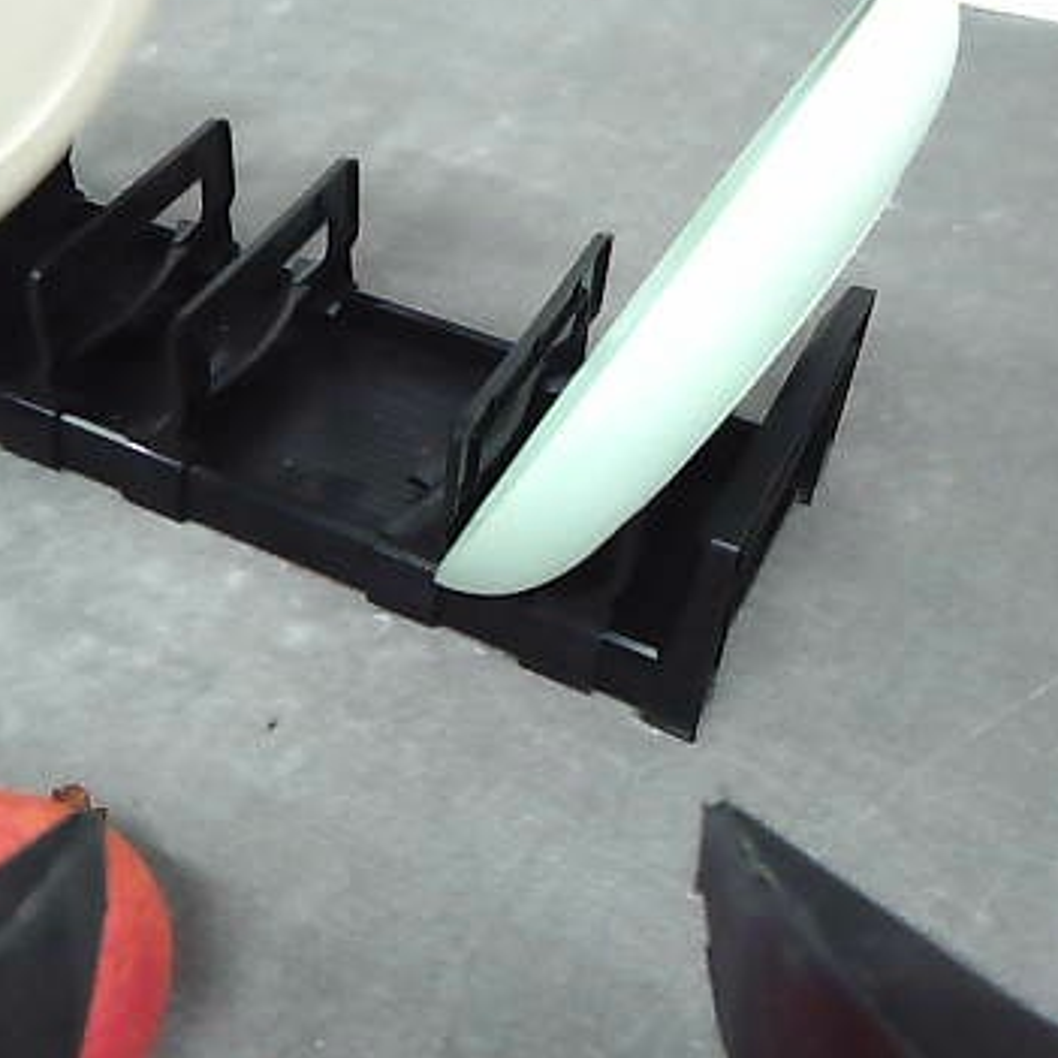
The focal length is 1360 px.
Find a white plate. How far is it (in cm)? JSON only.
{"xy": [773, 236], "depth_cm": 26.8}
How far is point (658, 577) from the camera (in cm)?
37.8
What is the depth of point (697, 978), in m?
0.334
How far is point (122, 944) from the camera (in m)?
0.280
